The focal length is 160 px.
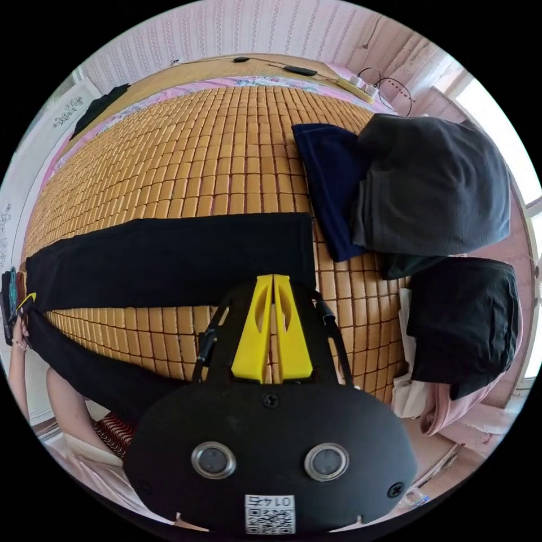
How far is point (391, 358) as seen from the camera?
203 millimetres

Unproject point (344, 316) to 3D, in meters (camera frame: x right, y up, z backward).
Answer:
(0.106, -0.057, -0.207)

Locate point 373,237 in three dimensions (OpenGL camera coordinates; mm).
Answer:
(134, 51, -177)

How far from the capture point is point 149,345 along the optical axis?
7.11 inches

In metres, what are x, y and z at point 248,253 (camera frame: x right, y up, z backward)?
(-0.028, 0.029, -0.199)

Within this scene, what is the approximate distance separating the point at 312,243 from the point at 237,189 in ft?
0.459

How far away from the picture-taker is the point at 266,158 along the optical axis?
0.231 metres

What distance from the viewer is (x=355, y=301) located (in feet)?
0.692

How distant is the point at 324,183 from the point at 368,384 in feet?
1.053

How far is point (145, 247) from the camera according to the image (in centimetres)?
18.3

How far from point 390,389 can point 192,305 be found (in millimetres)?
367

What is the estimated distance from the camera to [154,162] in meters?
0.217

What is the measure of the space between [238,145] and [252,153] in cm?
3.7

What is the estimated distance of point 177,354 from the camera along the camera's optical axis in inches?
7.22

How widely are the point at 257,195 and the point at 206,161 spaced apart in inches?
4.89

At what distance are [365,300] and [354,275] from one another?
0.042m

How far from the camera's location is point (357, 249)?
0.194 metres

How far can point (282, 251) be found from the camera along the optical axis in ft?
0.668
